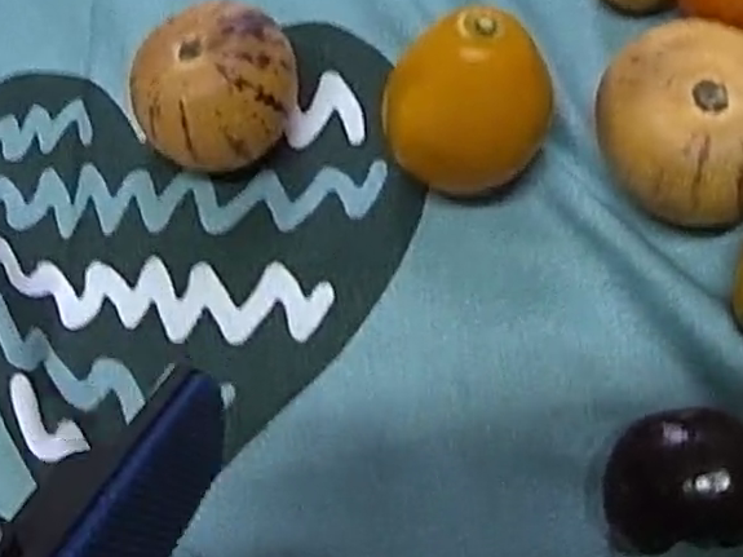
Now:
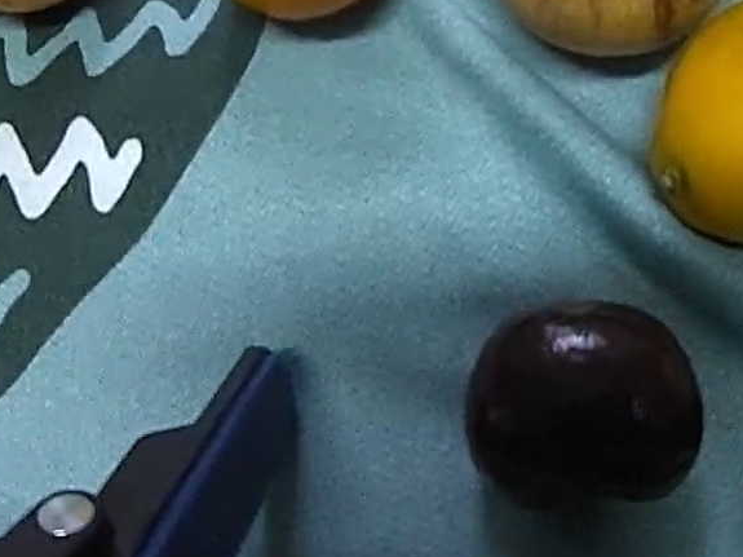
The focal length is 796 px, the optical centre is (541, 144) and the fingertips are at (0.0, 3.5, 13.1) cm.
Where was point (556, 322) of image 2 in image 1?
[670, 423]
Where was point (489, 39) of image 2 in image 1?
[608, 211]
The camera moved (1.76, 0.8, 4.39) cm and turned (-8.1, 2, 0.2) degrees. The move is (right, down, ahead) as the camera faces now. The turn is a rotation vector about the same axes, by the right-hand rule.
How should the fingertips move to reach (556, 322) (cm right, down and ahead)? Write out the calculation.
Same point in image 1: (670, 423)
Lens distortion: too large to triangulate
Estimated depth: about 10.6 cm
Right of the camera = (x - centre x) * depth / focal length = (556 - 541) * 10.6 / 796 = 0.2 cm
Down from the camera = (y - centre y) * depth / focal length = (322 - 144) * 10.6 / 796 = 2.4 cm
From the fingertips = (right, down, depth) - fingertips = (0.2, 2.4, 10.6) - (0.0, 3.5, 13.1) = (0.2, -1.1, -2.5) cm
If I closed now, would that point be between the fingertips? maybe
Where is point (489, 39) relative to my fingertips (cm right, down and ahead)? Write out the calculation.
Same point in image 1: (608, 211)
Lens distortion: small
Corrected for the turn = (608, 211) rotated by (8.1, -2, -0.2) degrees = (580, 98)
Disparity in x = 580 - 489 = 91 px
Pixels from centre = 580 - 541 = 39 px
Depth = (focal length * move right - pixels from centre * move ahead) / disparity = (796 * 1.76 - 39 * 4.39) / 91 = (1400.96 - 171.21) / 91 = 1229.75 / 91 = 13.5 cm
Right of the camera = (x - centre x) * depth / focal length = (489 - 541) * 13.5 / 796 = -0.9 cm
Down from the camera = (y - centre y) * depth / focal length = (39 - 144) * 13.5 / 796 = -1.8 cm
From the fingertips = (right, down, depth) - fingertips = (-0.9, -1.8, 13.5) - (0.0, 3.5, 13.1) = (-0.9, -5.3, 0.4) cm
If I closed now, would that point be between the fingertips? no
